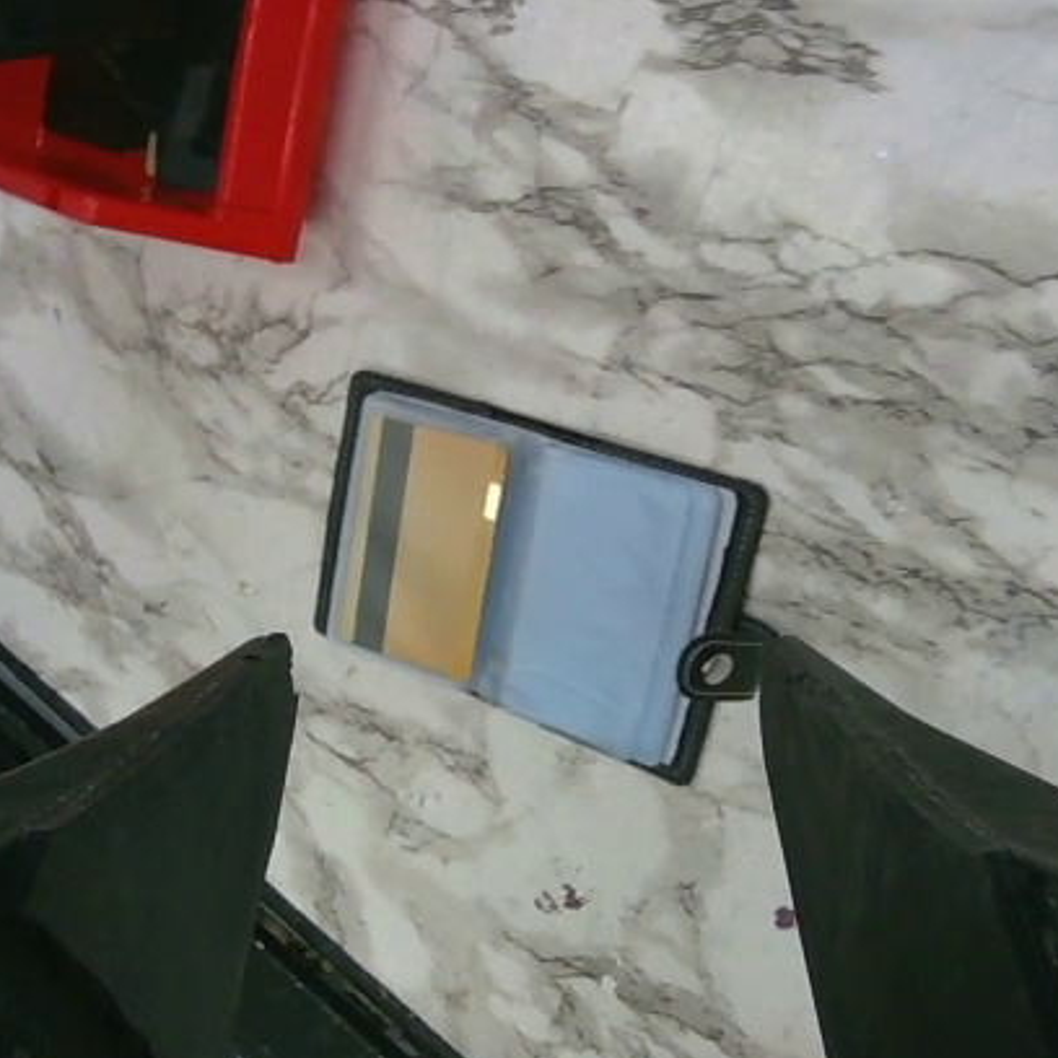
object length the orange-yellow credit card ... 85 mm.
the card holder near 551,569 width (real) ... 98 mm.
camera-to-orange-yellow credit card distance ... 353 mm.
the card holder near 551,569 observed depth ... 343 mm.
